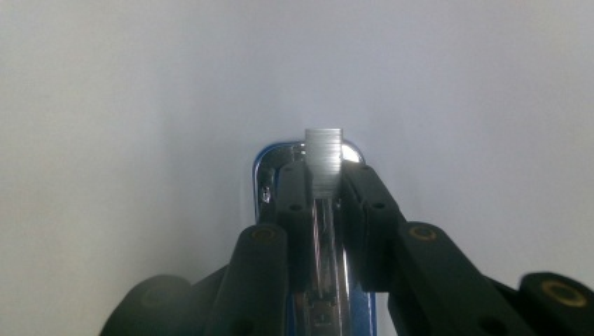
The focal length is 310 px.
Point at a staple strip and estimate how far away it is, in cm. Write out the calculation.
Pixel: (324, 157)
Edges: (324, 129), (324, 198)
Span in pixels = 198 − 129 = 69 px
Real span ≈ 2.3 cm
Distance = focal length × real span ÷ span in pixels = 310 × 2.3 ÷ 69 = 10.3 cm
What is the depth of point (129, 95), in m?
0.169
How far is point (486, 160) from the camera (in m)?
0.156
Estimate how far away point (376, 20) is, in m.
0.166
